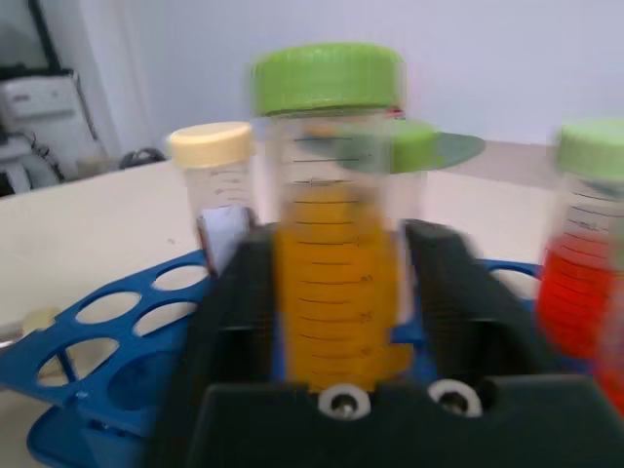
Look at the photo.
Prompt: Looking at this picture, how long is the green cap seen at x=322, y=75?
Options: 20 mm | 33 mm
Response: 33 mm

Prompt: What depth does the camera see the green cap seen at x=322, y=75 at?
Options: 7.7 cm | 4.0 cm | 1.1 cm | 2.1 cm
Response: 7.7 cm

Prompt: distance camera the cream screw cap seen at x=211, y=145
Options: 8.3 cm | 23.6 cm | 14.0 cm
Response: 14.0 cm

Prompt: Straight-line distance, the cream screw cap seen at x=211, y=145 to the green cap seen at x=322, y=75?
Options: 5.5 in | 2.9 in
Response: 2.9 in

